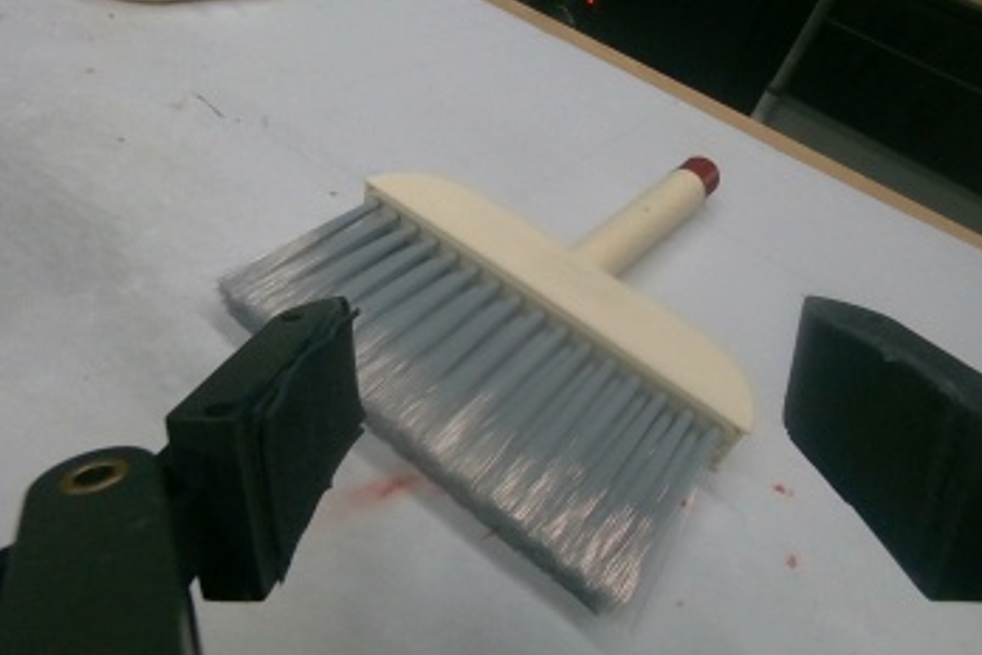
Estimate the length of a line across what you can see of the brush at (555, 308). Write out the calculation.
Actual size ≈ 15.5 cm
Opposite edges: (395, 175), (727, 451)
Size in the image = √((727 - 395)² + (451 - 175)²) = 432 px
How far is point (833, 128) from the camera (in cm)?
153.5
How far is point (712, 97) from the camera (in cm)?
175.4
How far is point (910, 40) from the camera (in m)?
1.364
